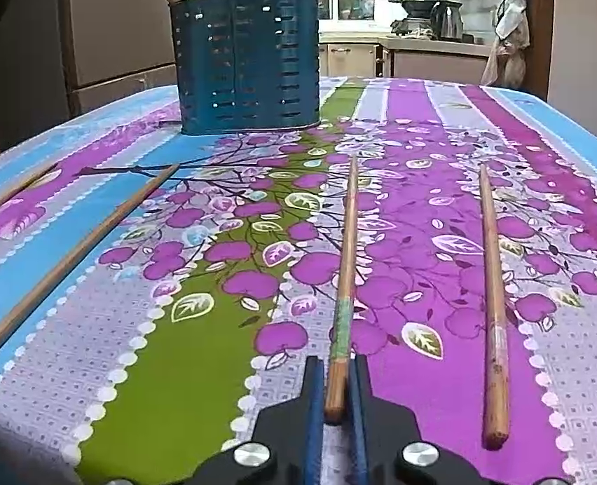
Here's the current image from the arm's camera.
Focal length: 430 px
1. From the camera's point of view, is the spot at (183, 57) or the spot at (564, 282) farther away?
The spot at (183, 57).
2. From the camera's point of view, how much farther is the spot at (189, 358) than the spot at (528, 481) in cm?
Roughly 5.4 cm.
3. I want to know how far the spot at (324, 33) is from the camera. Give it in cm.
Roughly 303.9 cm.
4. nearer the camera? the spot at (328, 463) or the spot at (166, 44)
The spot at (328, 463).
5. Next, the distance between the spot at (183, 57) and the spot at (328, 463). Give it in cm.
Roughly 40.2 cm.
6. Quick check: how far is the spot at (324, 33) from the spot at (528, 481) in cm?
Roughly 339.2 cm.
